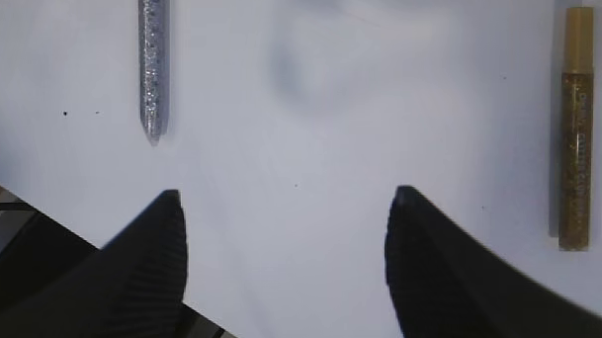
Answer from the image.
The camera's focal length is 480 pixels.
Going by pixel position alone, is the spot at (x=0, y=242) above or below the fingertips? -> below
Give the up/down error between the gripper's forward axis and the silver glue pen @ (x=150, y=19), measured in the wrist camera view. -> 4 millimeters up
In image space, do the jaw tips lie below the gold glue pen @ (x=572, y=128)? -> yes
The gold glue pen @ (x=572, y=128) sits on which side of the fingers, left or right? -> right
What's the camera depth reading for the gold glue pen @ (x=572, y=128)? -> 245 millimeters
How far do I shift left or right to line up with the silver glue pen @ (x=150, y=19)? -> 69 millimeters to the left
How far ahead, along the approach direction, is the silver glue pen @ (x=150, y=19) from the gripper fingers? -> 159 millimeters
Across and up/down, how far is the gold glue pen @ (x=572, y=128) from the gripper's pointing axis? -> 147 millimeters to the right, then 41 millimeters down
